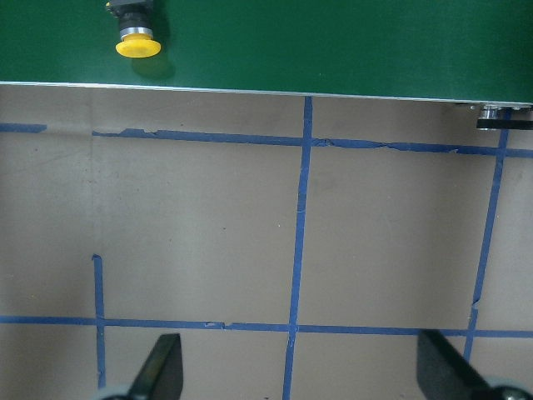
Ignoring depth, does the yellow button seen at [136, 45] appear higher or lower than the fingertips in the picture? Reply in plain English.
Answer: In the picture, the yellow button seen at [136, 45] appears higher than the fingertips.
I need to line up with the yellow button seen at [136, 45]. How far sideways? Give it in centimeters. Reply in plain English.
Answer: To line the gripper up with the yellow button seen at [136, 45], it needs to move 13.0 cm to the left.
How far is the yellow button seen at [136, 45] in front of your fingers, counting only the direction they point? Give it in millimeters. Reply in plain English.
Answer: The approach depth from the fingertips to the yellow button seen at [136, 45] is about 203 mm.
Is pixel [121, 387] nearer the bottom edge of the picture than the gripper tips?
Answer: Yes.
